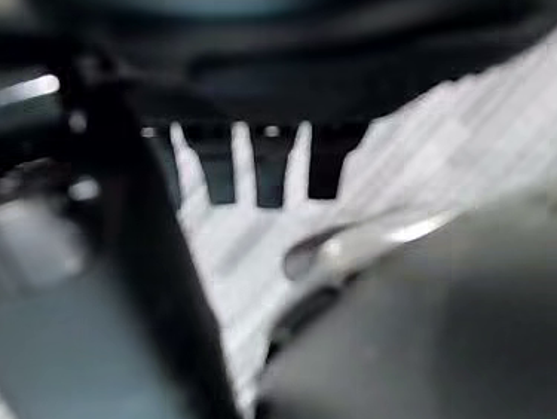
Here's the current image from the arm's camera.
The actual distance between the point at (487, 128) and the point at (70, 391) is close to 60 cm.
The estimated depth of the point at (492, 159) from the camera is 58 cm.
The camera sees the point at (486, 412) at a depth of 9 cm.
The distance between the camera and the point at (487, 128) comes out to 58 cm.
